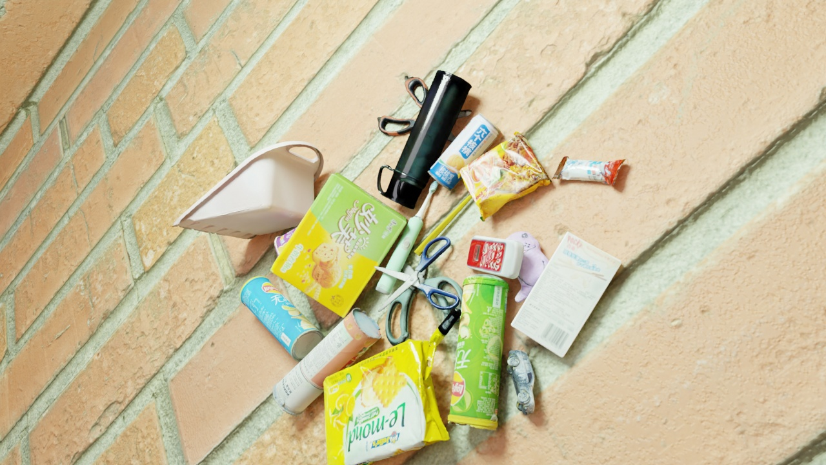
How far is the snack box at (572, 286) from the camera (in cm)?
82.9
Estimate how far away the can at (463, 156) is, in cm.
101.7
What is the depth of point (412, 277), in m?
0.976
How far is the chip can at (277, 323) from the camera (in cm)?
114.9
